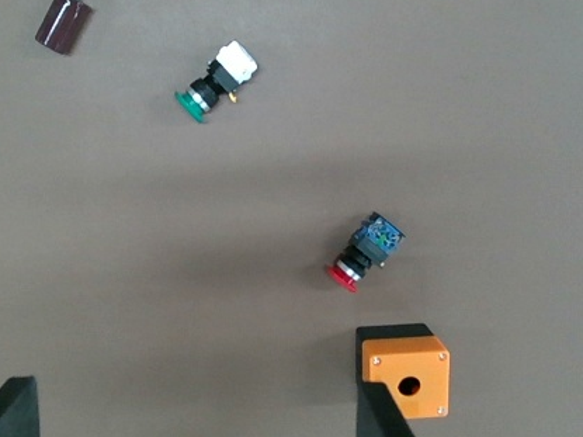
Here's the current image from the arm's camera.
Q1. Quick one: depth of the orange box seen at (405, 370) in m?
A1. About 0.544 meters from the camera.

Q2. What's the depth to the spot at pixel (135, 200) in m?
A2. That's 0.535 meters.

Q3. Calculate the distance from the spot at pixel (75, 314) to the spot at pixel (440, 329). Give it in m.
A3. About 0.389 meters, straight-line.

Q4. How far apart are the spot at pixel (21, 9) and the orange box seen at (405, 370) in real space, point to point in m?
A4. The distance is about 0.502 meters.

